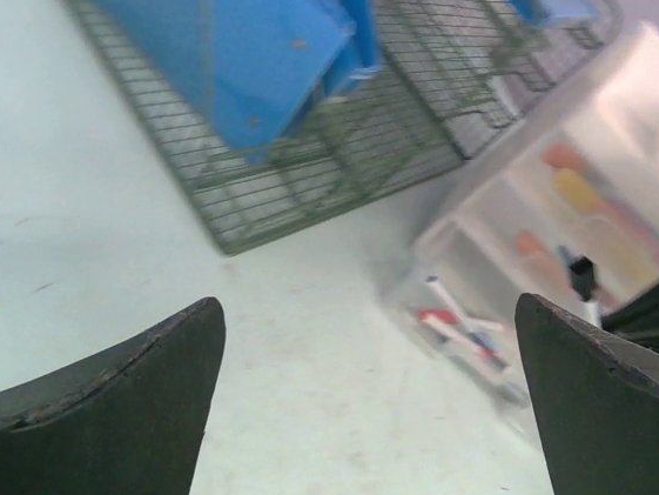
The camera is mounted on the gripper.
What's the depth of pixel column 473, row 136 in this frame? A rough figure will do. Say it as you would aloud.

sixty-six centimetres

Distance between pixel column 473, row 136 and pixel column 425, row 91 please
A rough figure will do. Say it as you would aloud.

ten centimetres

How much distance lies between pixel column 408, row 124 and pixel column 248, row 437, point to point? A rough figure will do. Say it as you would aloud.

forty-four centimetres

